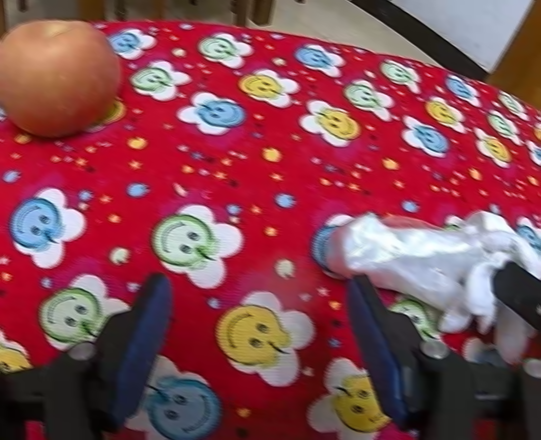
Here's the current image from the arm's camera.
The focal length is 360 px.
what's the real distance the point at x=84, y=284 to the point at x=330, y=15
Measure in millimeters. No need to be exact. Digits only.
1730

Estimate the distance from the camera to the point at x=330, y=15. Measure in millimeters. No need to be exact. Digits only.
1505

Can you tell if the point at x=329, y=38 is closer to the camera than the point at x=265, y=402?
nope

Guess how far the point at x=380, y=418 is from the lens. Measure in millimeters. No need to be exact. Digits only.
128

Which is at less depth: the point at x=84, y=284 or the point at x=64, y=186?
point at x=84, y=284

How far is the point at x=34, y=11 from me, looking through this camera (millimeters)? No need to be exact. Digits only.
1195

